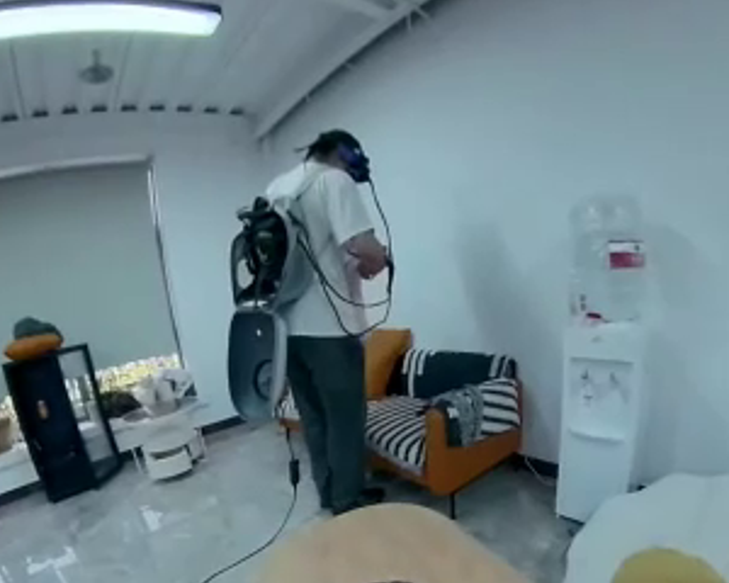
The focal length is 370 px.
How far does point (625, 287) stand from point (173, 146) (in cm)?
328.8

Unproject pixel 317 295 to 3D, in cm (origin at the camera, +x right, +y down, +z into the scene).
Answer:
(-17.6, 1.0, 138.8)

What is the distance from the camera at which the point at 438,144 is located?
2004 millimetres

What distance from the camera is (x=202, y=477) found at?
206.5cm

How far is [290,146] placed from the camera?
3.125m

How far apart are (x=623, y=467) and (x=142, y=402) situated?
3190 mm

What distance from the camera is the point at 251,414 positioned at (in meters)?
1.336

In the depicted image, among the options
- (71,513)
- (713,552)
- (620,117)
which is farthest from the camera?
(71,513)

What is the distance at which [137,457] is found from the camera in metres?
2.338

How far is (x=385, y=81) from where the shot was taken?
88.89 inches

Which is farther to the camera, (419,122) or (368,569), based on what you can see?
(419,122)

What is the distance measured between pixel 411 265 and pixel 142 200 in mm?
2327

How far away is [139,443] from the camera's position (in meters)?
2.523

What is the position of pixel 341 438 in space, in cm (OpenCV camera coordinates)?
(-10.1, 58.7, 140.1)

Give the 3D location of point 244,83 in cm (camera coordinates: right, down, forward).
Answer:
(-89.9, -161.2, 277.9)

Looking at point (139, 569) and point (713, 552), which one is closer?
point (713, 552)

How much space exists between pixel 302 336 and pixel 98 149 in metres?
2.566

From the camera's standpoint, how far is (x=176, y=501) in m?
1.759

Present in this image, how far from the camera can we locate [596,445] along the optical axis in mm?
1131

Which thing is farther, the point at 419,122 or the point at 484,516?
the point at 419,122

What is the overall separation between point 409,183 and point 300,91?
1.249 m

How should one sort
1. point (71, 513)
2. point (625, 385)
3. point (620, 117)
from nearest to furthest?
point (625, 385) < point (620, 117) < point (71, 513)

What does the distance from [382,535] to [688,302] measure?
137.8 centimetres
